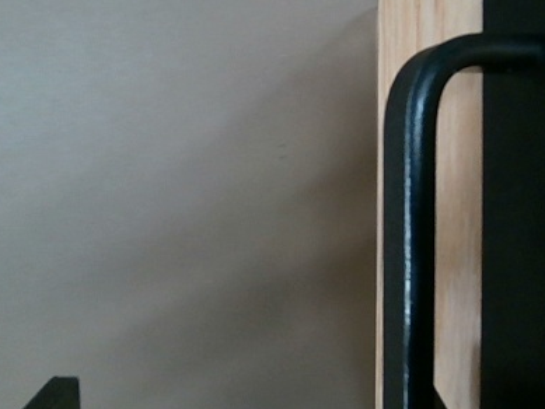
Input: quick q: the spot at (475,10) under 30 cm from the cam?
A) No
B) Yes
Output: B
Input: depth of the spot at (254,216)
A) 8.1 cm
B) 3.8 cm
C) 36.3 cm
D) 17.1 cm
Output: C
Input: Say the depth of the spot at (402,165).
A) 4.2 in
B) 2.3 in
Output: A
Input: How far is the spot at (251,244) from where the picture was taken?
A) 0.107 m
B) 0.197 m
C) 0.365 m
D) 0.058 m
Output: C
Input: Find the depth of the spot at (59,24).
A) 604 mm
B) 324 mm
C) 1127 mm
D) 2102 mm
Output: B
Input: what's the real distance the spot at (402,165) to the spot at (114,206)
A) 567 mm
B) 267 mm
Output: B
